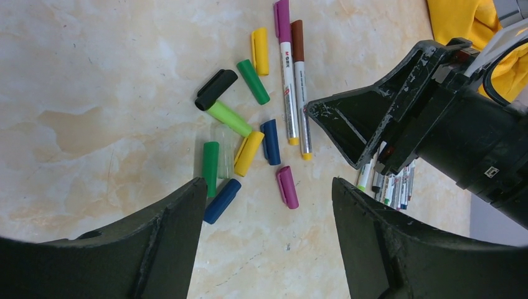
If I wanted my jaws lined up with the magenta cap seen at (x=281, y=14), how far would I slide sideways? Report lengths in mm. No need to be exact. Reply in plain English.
For the magenta cap seen at (x=281, y=14): 12 millimetres to the right.
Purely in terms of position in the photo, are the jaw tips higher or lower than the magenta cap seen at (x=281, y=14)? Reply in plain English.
The jaw tips are lower in the photo.
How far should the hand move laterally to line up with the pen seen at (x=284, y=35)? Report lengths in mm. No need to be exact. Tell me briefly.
Looks like 15 millimetres to the right.
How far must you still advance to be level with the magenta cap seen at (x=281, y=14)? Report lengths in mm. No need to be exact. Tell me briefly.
Around 182 millimetres forward.
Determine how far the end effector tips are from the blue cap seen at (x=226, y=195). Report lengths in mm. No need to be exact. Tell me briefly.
Estimated at 76 millimetres.
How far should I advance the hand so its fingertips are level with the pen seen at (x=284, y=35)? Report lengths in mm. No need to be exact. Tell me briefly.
About 168 millimetres.
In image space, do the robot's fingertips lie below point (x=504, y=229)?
No.
